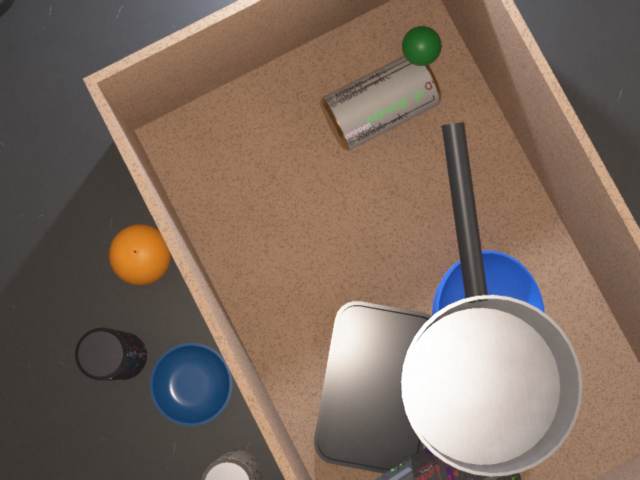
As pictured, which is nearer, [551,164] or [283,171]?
[551,164]

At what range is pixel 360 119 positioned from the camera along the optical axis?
4.158 ft

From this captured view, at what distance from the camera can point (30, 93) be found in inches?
52.83

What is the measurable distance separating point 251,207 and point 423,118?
220mm

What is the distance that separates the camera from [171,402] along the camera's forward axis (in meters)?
1.294

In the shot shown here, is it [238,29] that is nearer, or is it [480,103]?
[238,29]

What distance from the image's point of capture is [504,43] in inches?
46.66

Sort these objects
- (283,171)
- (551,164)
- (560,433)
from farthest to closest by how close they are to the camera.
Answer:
(283,171), (551,164), (560,433)

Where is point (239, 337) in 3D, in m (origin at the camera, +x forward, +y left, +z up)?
(1.302, 0.090, -0.108)

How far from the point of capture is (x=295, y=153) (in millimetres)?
1328

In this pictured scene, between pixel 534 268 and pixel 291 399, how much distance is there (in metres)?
0.308

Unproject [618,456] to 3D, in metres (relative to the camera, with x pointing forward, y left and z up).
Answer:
(1.285, -0.328, -0.238)

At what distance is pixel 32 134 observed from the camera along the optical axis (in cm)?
133.6

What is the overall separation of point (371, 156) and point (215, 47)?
0.235 m

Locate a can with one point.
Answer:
[380, 102]

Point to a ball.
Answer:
(421,46)

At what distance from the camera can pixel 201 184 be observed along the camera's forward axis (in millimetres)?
1325

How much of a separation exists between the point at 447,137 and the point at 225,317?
12.27 inches

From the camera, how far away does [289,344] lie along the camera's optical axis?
51.30 inches
